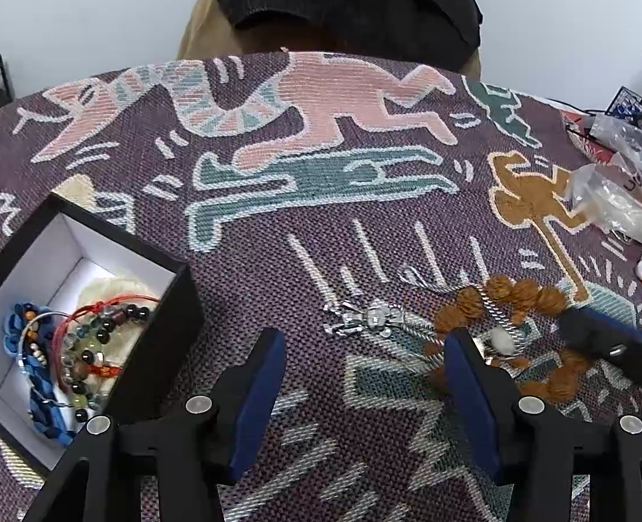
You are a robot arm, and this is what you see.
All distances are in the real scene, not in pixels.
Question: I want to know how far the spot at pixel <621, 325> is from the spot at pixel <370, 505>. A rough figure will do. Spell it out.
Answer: Fifteen centimetres

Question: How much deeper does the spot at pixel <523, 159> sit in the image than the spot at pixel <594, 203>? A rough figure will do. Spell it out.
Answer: Seven centimetres

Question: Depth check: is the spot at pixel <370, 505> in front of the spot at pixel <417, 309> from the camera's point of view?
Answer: Yes

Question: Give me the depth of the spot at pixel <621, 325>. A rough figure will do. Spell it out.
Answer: Thirteen centimetres

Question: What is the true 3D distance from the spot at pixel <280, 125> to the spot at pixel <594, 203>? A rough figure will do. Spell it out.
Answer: Thirty-two centimetres

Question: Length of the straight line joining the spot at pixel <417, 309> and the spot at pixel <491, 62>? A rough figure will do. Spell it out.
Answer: One hundred nineteen centimetres

